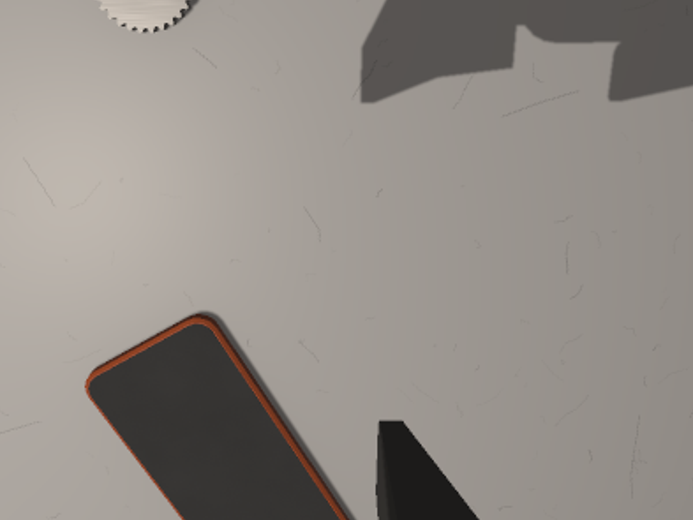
depth to the phone at x=221, y=453 - 13.6 inches
straight-line distance the phone at x=221, y=453 to the point at x=473, y=171 - 7.0 inches
the point at x=473, y=171 range from camera - 12.5 inches
3D distance between the point at x=240, y=388 and the point at x=321, y=323 - 1.9 inches
the point at x=321, y=203 camera distance - 12.5 inches
camera-to-point at x=485, y=423 distance - 14.1 inches
the point at x=688, y=136 ↔ the point at x=524, y=263 distance - 3.4 inches
